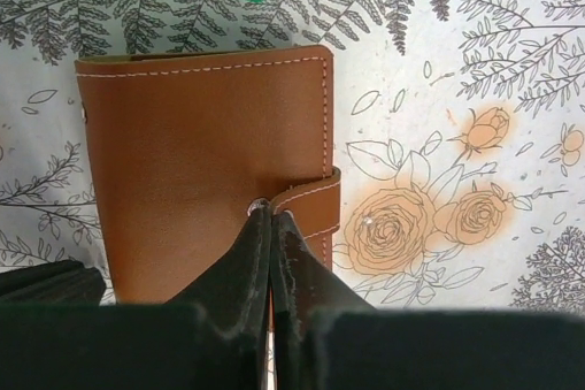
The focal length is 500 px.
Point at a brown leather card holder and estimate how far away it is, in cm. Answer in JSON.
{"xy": [207, 124], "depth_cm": 15.3}
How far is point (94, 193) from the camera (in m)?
0.16
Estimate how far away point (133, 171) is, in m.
0.15
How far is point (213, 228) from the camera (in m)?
0.17
